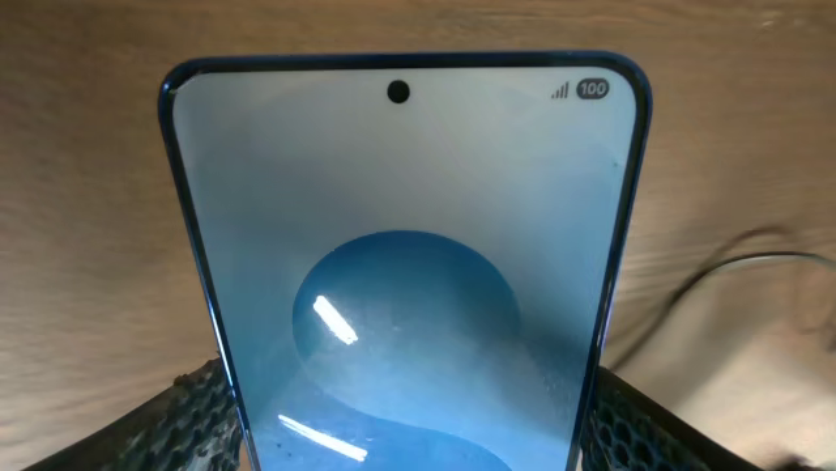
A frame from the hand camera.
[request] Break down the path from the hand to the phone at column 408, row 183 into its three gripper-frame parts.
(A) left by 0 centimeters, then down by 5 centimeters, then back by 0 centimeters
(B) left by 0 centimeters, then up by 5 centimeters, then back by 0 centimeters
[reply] (B)
